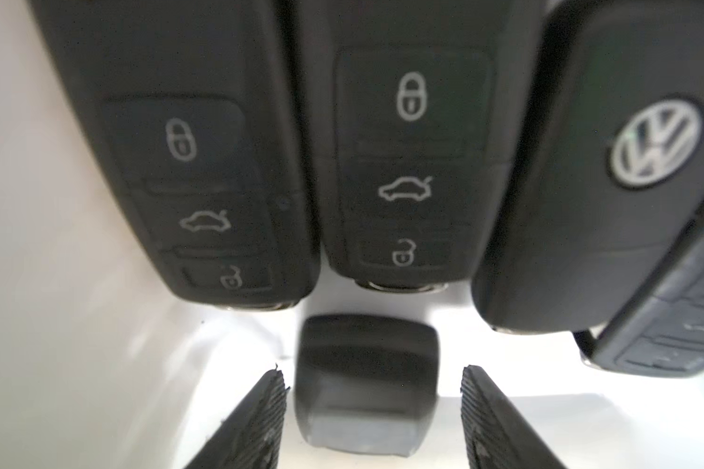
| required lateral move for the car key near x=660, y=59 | right |
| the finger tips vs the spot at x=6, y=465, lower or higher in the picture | higher |
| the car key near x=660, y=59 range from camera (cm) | 4.0 |
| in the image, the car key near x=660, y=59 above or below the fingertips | above |
